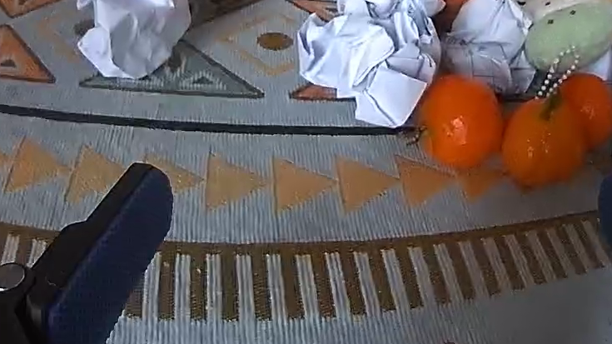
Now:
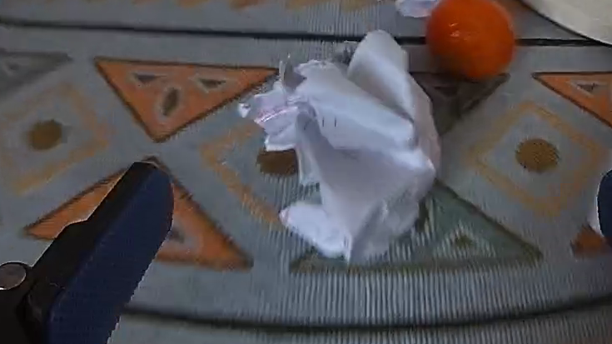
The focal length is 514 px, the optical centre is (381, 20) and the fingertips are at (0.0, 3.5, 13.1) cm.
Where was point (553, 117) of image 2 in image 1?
[294, 22]
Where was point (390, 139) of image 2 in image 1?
out of view
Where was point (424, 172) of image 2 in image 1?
[167, 9]
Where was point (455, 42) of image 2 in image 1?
out of view
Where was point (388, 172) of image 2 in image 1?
out of view
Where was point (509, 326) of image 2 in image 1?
[228, 134]
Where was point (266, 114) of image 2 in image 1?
out of view
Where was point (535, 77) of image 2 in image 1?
out of view
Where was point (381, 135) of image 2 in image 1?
out of view
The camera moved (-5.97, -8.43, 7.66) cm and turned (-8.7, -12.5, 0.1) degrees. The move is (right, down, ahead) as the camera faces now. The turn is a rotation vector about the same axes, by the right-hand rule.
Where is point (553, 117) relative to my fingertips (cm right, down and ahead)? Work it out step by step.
Same point in image 1: (294, 22)
Lens distortion: small
Without the rotation = (294, 22) rotated by (8.7, 12.5, -0.1) degrees = (407, -56)
Shift in y = -56 − 117 = -173 px
Pixels from centre = -56 − 20 = -76 px
Depth = (focal length × move down − pixels from centre × move ahead) ÷ shift = (514 × (-8.43) − (-76) × 7.66) ÷ (-173) = (-4333.02 − (-582.16)) ÷ (-173) = -3750.86 ÷ (-173) = 21.7 cm
Right of the camera ≈ 7.6 cm
Down from the camera ≈ 4.3 cm
Offset = (right, down, depth) − fingertips = (7.6, 4.3, 21.7) − (0.0, 3.5, 13.1) = (7.6, 0.8, 8.6) cm
Would the fingertips close on that exact spot? no
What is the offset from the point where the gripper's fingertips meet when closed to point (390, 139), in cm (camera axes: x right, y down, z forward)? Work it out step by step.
Same point in image 1: out of view, so can't triangulate
Depth by eye ≈ 14.1 cm
Right of the camera = (x − centre x) × depth ÷ focal length = (390 − 381) × 14.1 ÷ 514 = 0.2 cm
Down from the camera = (y − centre y) × depth ÷ focal length = (139 − 20) × 14.1 ÷ 514 = 3.3 cm
Offset = (right, down, depth) − fingertips = (0.2, 3.3, 14.1) − (0.0, 3.5, 13.1) = (0.2, -0.2, 1.0) cm
Would the fingertips close on that exact spot? maybe
